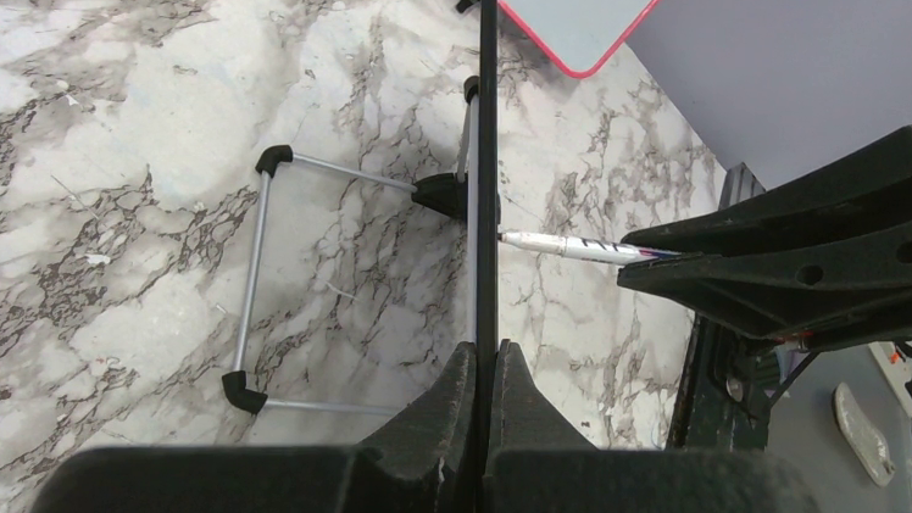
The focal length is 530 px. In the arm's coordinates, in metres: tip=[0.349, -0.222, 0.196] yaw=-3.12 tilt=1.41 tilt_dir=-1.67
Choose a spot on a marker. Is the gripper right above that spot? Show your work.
Marker: at (588, 250)
Going straight down, the gripper lands at: (296, 453)
Error right in the image ≈ 0.069 m
Error up in the image ≈ 0.073 m
Image right, in the arm's axes = (cos(yaw), sin(yaw)) = (cos(-3.12), sin(-3.12)) = (-1.000, -0.022)
Image up, in the arm's axes = (-sin(yaw), cos(yaw)) = (0.022, -1.000)
Move = error right * image right + error up * image up = 0.069 * (-1.000, -0.022) + 0.073 * (0.022, -1.000) = (-0.067, -0.075) m
Target = tip + move = (0.349, -0.222) + (-0.067, -0.075) = (0.282, -0.297) m
Length of the move = sqrt((-0.067)^2 + (-0.075)^2) = 0.101 m
Lined up (within 0.02 m)? 0.101 >= 0.02, so no
